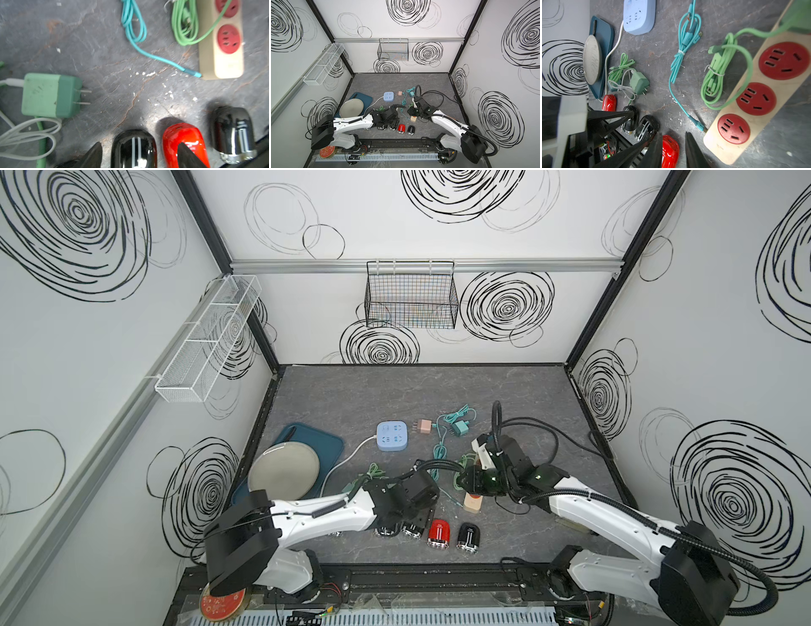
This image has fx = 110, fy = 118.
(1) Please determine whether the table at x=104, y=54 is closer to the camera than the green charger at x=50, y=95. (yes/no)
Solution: no
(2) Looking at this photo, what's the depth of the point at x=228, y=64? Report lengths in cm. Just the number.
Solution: 13.7
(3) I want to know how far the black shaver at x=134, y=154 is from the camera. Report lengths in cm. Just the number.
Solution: 11.8
